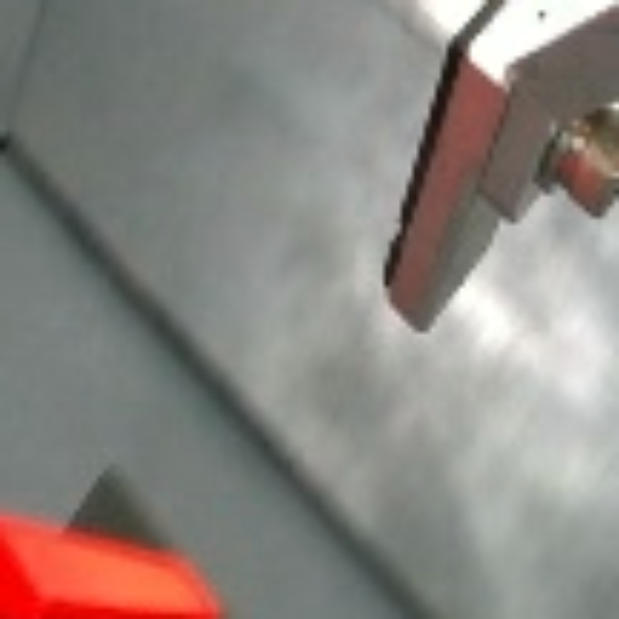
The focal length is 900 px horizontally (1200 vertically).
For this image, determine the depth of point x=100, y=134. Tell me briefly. 20.8 inches.
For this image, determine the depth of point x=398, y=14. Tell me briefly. 21.4 inches.
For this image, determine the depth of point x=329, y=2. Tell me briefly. 21.5 inches.
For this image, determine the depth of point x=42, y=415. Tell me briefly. 16.3 inches.
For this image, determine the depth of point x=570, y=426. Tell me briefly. 18.4 inches.
